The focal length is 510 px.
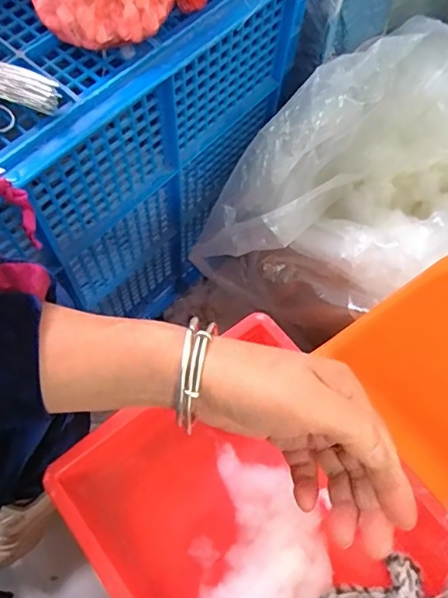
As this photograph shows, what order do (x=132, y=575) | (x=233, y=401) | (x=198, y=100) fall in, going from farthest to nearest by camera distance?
1. (x=198, y=100)
2. (x=132, y=575)
3. (x=233, y=401)

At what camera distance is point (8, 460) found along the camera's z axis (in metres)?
0.412

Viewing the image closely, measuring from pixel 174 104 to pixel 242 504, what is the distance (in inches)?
15.53

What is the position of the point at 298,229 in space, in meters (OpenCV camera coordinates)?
(0.087, -0.082, 0.602)

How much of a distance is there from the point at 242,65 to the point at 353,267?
267 mm

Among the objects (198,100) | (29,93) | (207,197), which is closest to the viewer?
(29,93)

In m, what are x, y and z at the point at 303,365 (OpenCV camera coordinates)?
(0.042, 0.035, 0.271)

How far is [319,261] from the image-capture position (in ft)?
2.056

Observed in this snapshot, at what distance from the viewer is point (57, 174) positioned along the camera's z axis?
0.450 m

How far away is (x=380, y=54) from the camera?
566 mm

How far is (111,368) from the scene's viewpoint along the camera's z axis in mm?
290

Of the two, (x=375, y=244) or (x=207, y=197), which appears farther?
(x=207, y=197)

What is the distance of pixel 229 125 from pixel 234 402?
1.497ft

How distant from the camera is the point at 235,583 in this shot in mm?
415

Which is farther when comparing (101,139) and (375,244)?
(375,244)

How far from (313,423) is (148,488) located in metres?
0.284

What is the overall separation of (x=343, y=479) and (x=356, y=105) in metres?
0.418

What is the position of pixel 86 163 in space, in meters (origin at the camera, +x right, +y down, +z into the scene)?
(-0.131, -0.129, 0.473)

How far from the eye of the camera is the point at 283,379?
26.3cm

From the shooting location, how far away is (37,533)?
68.4 centimetres

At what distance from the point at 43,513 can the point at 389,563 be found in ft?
1.450

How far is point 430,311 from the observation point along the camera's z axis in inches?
16.25

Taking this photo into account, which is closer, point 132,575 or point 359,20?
point 132,575
